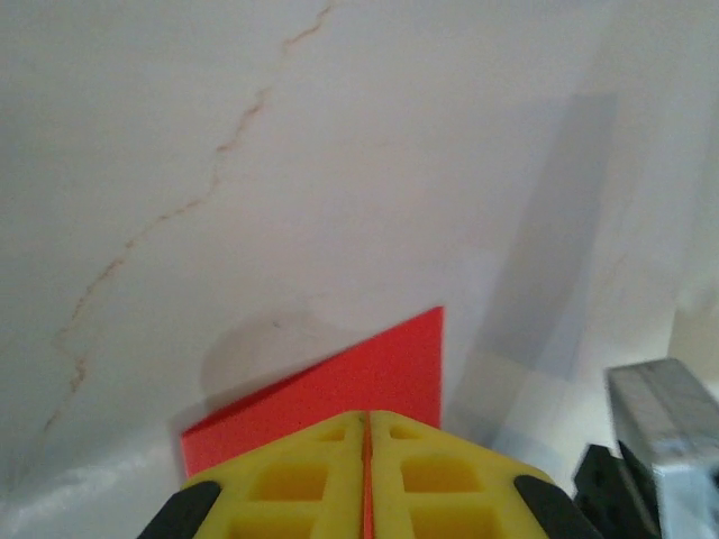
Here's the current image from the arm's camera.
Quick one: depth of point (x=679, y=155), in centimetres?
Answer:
36.5 centimetres
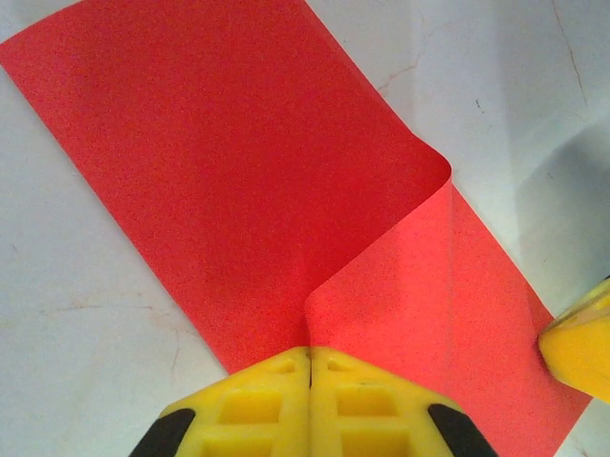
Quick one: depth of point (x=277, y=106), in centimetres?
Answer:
12.7 centimetres
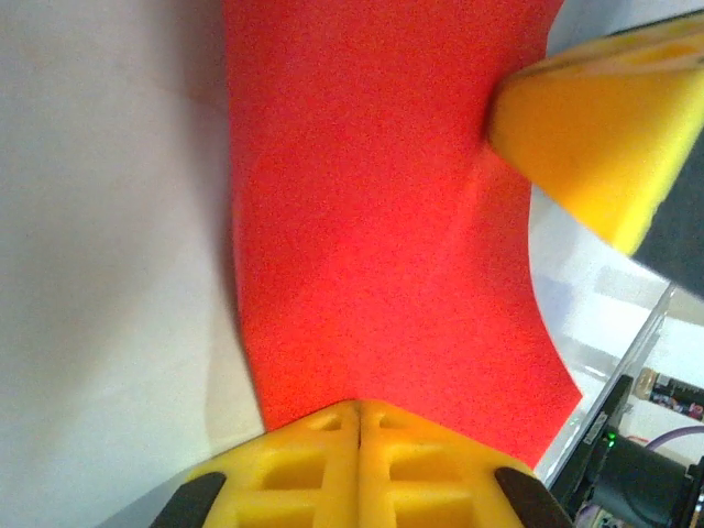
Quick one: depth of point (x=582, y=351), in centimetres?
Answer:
26.2 centimetres
